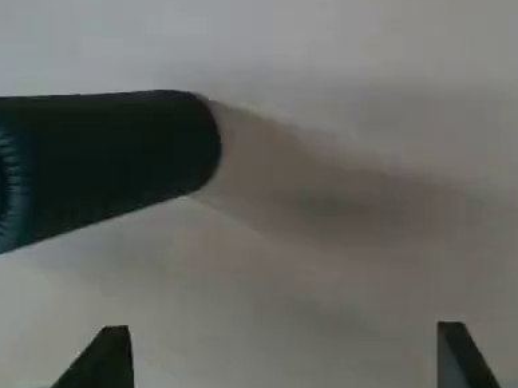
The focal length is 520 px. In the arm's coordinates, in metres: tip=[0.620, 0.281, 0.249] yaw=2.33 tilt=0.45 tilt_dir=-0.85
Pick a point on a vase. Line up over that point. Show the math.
Vase: pixel (87, 163)
Going straight down, the gripper lands at: (455, 187)
Gap right in the image ≈ -0.208 m
Gap up in the image ≈ 0.025 m
Image right, in the arm's axes = (cos(yaw), sin(yaw)) = (cos(2.33), sin(2.33)) = (-0.688, 0.725)
Image up, in the arm's axes = (-sin(yaw), cos(yaw)) = (-0.725, -0.688)
Move = gap right * image right + gap up * image up = -0.208 * (-0.688, 0.725) + 0.025 * (-0.725, -0.688) = (0.125, -0.168) m
Target = tip + move = (0.620, 0.281) + (0.125, -0.168) = (0.745, 0.113) m
Distance to move = sqrt(0.125^2 + (-0.168)^2) = 0.209 m
Lined up to begin with (within 0.02 m)? 0.209 >= 0.02, so no
